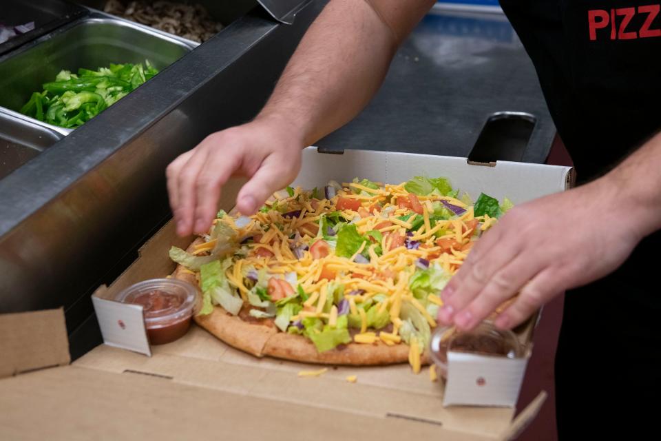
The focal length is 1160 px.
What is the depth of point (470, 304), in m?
0.971
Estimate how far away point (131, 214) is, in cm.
119.0
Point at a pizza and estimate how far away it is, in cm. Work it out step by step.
Location: (334, 270)
Opposite edges: (200, 298), (511, 204)
Size in the image = sqrt((511 - 200)**2 + (298 - 204)**2) = 325 px
True size ~ 31.3 cm
Distance = focal length * true size / size in the image = 1160 * 31.3 / 325 = 111.7 cm
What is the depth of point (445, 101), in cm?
169.0
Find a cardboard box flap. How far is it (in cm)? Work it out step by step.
Location: (435, 166)
Opposite edges: (305, 164), (569, 180)
Size in the image = sqrt((569 - 305)**2 + (180 - 164)**2) = 264 px
True size ~ 29.3 cm
Distance = focal length * true size / size in the image = 1160 * 29.3 / 264 = 128.7 cm
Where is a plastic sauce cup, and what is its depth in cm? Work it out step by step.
Location: (473, 343)
Opposite edges: (429, 346), (518, 340)
Size in the image = sqrt((518 - 429)**2 + (346 - 340)**2) = 89 px
True size ~ 7.7 cm
Distance = focal length * true size / size in the image = 1160 * 7.7 / 89 = 100.4 cm
